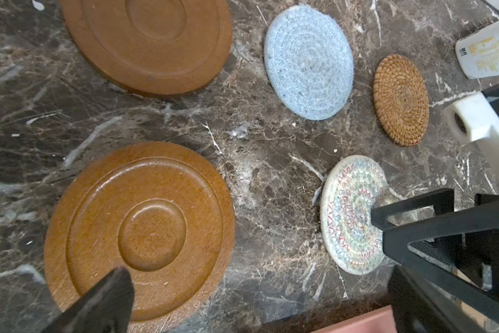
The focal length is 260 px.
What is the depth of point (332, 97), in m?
0.256
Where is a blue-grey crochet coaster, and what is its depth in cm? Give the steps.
Pixel: (309, 64)
Endpoints: (287, 10), (332, 115)
Apparent size = √((332 - 287)² + (115 - 10)²) = 114 px
Real size ≈ 10.2 cm
Distance = focal length · real size / apparent size = 260 · 10.2 / 114 = 23.3 cm
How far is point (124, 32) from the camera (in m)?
0.169
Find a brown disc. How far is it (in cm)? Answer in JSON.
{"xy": [144, 4], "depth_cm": 17.9}
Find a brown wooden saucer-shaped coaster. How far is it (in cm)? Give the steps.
Pixel: (144, 214)
Endpoints: (60, 200), (223, 273)
Apparent size = √((223 - 60)² + (273 - 200)²) = 179 px
Real size ≈ 10.7 cm
Distance = focal length · real size / apparent size = 260 · 10.7 / 179 = 15.5 cm
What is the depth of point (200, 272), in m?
0.175
